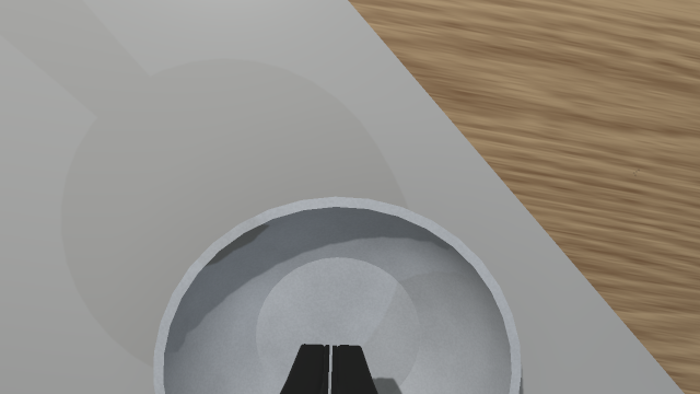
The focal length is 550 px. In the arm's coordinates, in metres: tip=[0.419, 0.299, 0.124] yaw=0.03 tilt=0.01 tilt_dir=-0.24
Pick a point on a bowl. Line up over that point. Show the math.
Bowl: at (338, 297)
Where the gripper would land: (331, 303)
Error right in the image ≈ 0.002 m
Error up in the image ≈ 0.002 m
Image right, in the arm's axes = (cos(yaw), sin(yaw)) = (cos(0.03), sin(0.03)) = (1.000, 0.030)
Image up, in the arm's axes = (-sin(yaw), cos(yaw)) = (-0.030, 1.000)
Move = error right · image right + error up · image up = 0.002 · (1.000, 0.030) + 0.002 · (-0.030, 1.000) = (0.002, 0.002) m
Target = tip + move = (0.419, 0.299) + (0.002, 0.002) = (0.421, 0.301) m
Length of the move = √(0.002² + 0.002²) = 0.003 m
Lined up before moving (within 0.02 m)? 0.003 < 0.02, so yes
